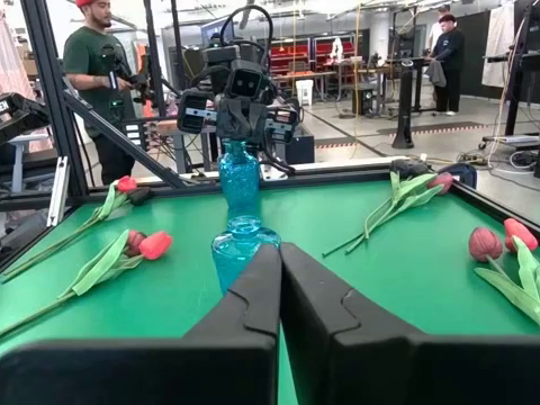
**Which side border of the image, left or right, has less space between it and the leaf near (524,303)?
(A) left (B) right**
(B)

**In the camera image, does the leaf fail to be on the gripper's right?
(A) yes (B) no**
(B)

